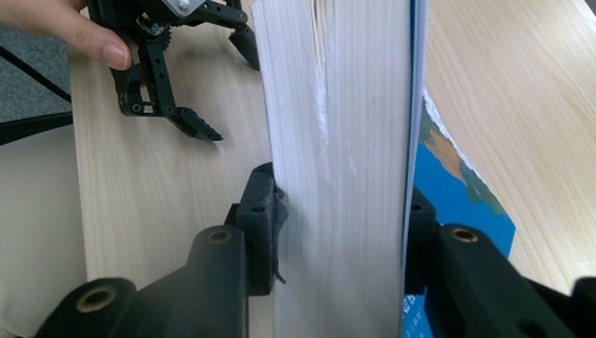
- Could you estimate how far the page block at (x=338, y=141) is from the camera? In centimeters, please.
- Measured from the camera, the page block at (x=338, y=141) is 8.1 centimeters away.
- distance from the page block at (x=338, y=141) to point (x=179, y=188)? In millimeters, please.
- The distance separating the page block at (x=338, y=141) and point (x=179, y=188) is roughly 199 millimeters.
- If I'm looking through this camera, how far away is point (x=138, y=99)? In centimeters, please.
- From the lens, point (x=138, y=99) is about 20.6 centimeters away.
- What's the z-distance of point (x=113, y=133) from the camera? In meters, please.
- From the viewpoint of this photo, point (x=113, y=133) is 0.255 meters away.
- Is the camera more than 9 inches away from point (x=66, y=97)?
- yes
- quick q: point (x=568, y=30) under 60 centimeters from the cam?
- yes
